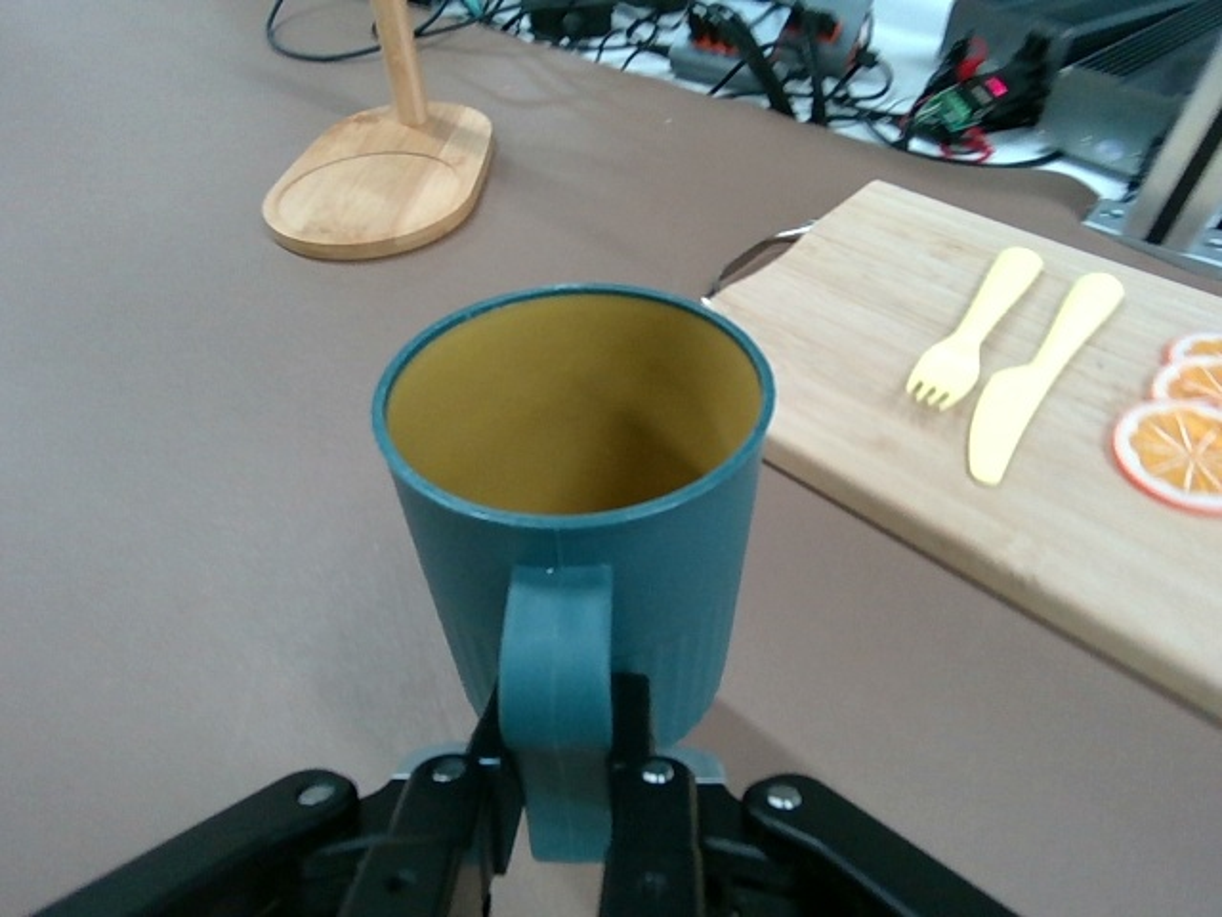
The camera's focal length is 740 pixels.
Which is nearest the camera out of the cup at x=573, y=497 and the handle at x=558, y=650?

handle

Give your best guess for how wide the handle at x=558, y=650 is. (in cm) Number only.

1.8

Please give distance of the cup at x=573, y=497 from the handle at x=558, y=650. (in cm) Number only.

9.3

